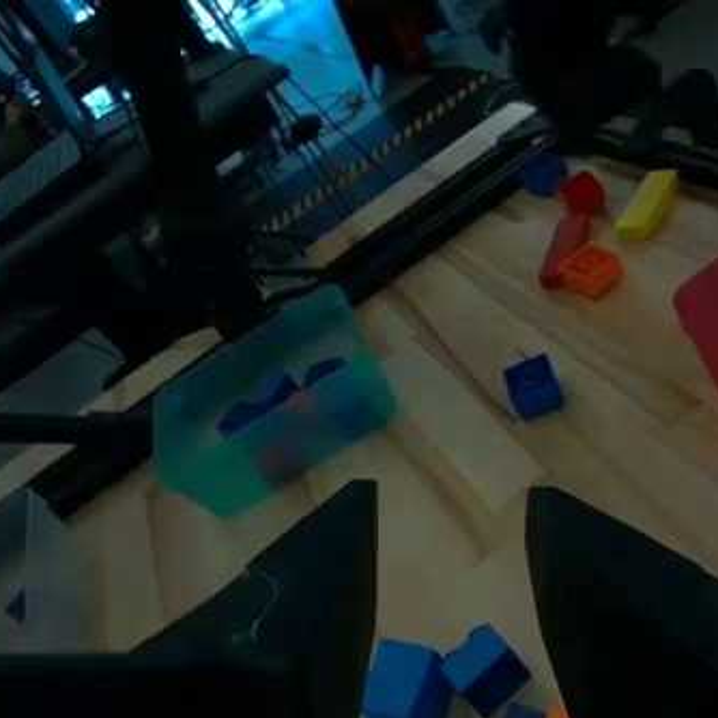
Relative to my fingers, the blue cube @ (532, 385) is on my right.
The side offset from the fingertips to the orange cube @ (590, 269) works out to 134 millimeters right.
The remaining forward travel before the fingers are even with the orange cube @ (590, 269) is 415 millimeters.
Along the gripper's pointing direction, the blue cube @ (532, 385) lies ahead of the fingertips by 330 millimeters.
